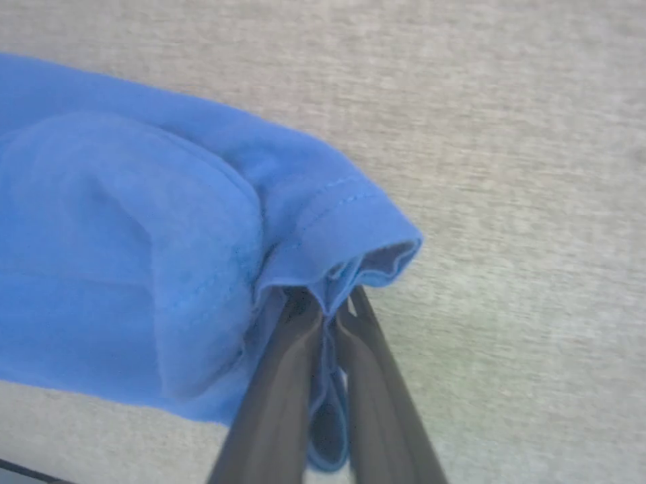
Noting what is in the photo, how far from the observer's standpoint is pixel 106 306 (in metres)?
0.111

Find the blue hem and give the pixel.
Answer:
[348,228]

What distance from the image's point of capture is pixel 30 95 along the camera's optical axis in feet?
0.321

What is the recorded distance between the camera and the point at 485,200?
9.7cm

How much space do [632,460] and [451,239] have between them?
99 millimetres

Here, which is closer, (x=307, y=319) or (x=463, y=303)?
(x=307, y=319)

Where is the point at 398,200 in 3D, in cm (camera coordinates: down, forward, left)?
(-1.2, 9.9, -2.3)

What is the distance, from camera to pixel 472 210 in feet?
0.320

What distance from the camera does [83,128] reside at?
3.64 inches

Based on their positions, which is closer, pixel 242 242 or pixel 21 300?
pixel 242 242

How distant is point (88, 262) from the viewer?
103 mm

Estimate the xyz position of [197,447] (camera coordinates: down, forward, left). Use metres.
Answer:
(0.083, 0.131, 0.050)

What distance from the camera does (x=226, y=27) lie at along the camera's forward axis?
9.7 centimetres

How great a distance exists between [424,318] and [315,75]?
0.265 ft

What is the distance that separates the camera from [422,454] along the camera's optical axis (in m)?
0.053

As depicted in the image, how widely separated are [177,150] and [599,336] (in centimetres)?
13.6
